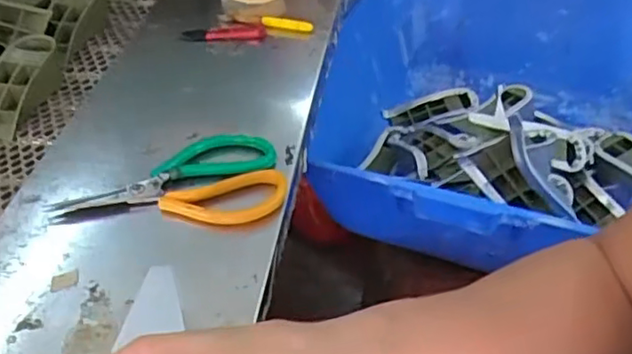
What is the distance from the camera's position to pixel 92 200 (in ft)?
1.612

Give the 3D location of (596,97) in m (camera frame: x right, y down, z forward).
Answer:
(0.431, -0.120, 1.025)

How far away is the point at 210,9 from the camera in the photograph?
0.772m

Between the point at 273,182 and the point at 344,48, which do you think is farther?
the point at 344,48

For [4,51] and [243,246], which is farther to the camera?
[4,51]

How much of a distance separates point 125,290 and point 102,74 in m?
0.364

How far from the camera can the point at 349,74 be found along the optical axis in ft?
3.132

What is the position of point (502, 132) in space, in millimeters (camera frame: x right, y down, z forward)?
(228, -53, 800)

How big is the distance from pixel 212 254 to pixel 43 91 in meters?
0.348

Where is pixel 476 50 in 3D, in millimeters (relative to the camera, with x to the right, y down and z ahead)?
(263, -209, 1085)

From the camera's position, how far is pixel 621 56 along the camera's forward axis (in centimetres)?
101.5

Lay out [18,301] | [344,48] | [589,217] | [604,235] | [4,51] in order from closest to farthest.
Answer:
[604,235] < [18,301] < [4,51] < [589,217] < [344,48]

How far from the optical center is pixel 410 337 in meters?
0.263

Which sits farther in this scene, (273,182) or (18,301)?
(273,182)

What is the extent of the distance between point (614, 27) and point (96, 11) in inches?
30.27

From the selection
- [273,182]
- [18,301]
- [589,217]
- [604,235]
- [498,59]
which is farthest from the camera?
[498,59]

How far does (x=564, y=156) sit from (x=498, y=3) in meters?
0.358

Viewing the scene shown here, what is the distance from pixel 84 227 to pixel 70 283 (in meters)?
0.060

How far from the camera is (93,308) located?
1.356 ft

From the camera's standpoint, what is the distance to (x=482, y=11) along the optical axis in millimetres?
1069

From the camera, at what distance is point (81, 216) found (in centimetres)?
48.3

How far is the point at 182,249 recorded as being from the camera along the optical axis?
18.06 inches

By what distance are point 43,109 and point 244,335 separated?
51.4cm
